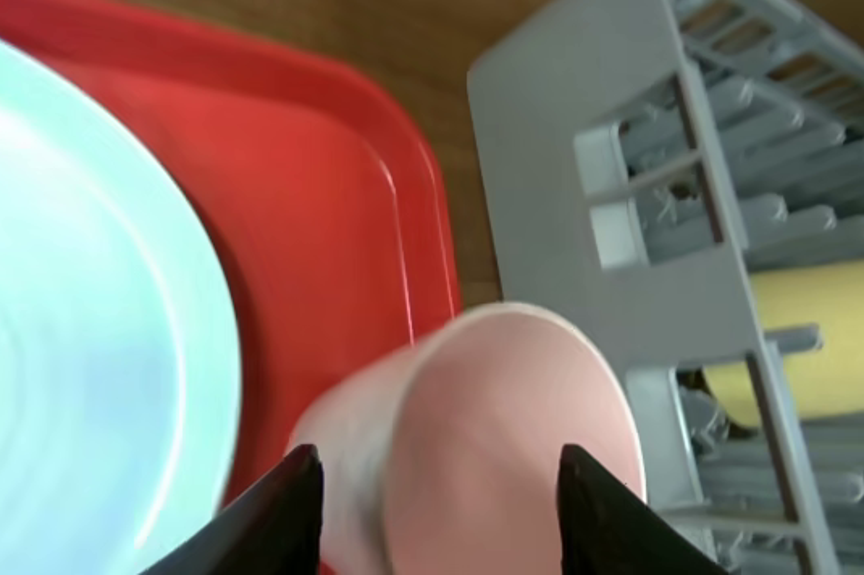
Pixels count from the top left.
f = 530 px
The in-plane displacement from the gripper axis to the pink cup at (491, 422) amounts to 1.4 cm right and 2.6 cm down.
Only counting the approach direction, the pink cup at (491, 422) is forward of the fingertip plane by 4.3 cm.
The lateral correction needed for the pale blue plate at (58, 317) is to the left.
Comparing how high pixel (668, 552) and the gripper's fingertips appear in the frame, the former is lower.
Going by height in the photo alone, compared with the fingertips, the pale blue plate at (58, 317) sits higher.
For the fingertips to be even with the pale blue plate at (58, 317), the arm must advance 4.9 cm.
